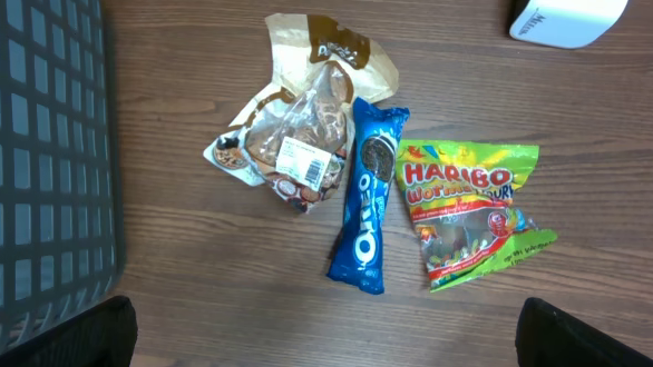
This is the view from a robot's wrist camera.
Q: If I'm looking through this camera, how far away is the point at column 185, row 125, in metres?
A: About 0.405 m
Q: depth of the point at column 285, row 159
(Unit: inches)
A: About 13.9 in
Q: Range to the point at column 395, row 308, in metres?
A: About 0.390 m
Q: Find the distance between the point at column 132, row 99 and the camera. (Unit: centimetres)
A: About 40.8 cm
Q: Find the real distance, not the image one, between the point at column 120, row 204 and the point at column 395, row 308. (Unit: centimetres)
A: About 32.0 cm
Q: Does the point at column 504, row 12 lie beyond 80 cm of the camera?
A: No
